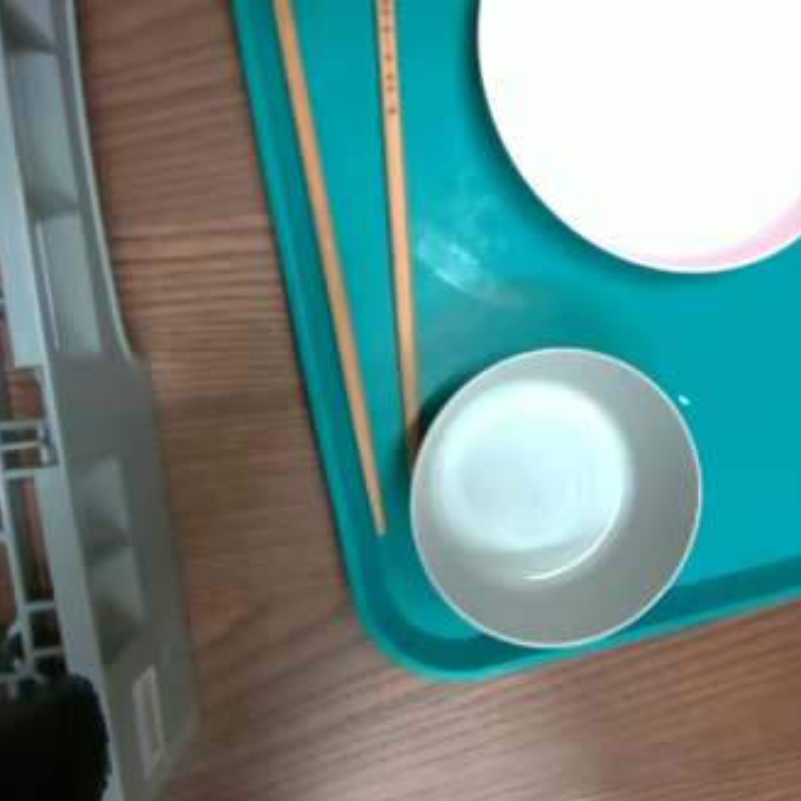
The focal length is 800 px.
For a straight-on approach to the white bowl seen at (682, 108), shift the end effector 8.8 cm to the right and 5.0 cm up.
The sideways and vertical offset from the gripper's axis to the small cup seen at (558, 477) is 3.2 cm to the right and 10.1 cm down.
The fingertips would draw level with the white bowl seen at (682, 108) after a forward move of 31.6 cm.
